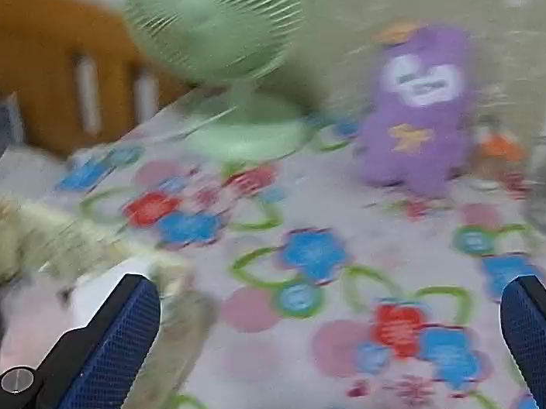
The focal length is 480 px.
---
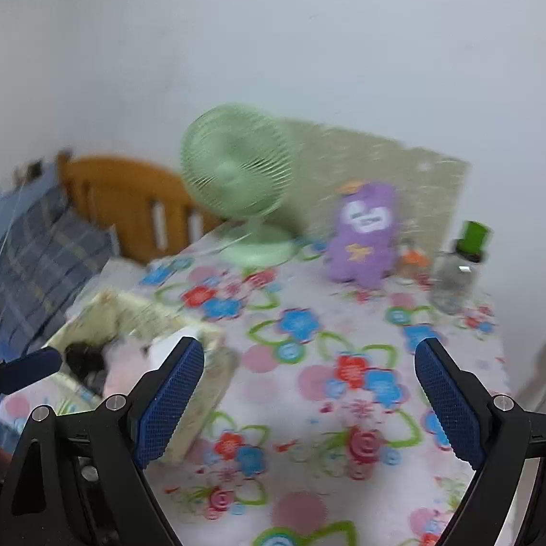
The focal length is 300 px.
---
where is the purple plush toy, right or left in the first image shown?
Right.

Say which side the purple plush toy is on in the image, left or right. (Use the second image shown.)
Right.

